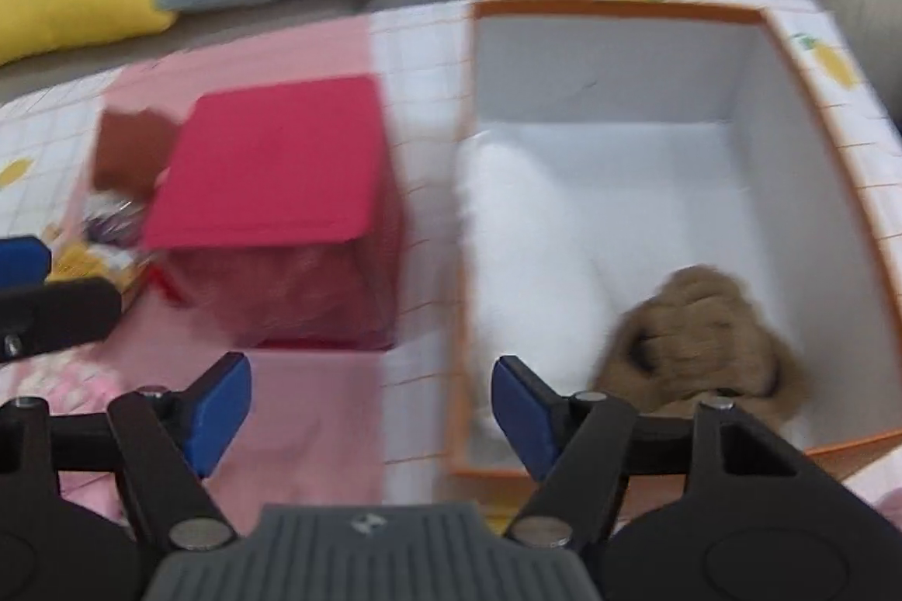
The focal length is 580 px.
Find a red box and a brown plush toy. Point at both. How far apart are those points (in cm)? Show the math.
Red box: pixel (275, 214), depth ≈ 27.8 cm
Brown plush toy: pixel (694, 341), depth ≈ 26.0 cm
Gap across the image ≈ 22.0 cm
Depth gap = 27.8 − 26.0 = 1.8 cm
Straight-line distance = √(gap across the image² + depth gap²) = √(22.0² + 1.8²) = 22.1 cm
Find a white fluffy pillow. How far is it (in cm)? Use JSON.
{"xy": [539, 302], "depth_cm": 25.8}
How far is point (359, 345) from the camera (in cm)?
34.9
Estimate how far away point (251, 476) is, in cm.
31.6
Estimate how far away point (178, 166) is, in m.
0.311
